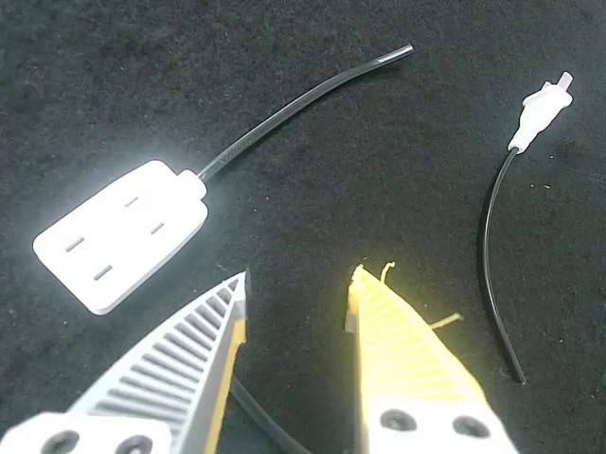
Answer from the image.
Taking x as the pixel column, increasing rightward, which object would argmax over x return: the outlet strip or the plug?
the plug
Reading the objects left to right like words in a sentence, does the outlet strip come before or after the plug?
before
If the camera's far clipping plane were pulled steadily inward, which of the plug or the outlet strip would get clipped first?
the plug
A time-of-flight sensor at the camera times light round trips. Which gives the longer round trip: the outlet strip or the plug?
the plug
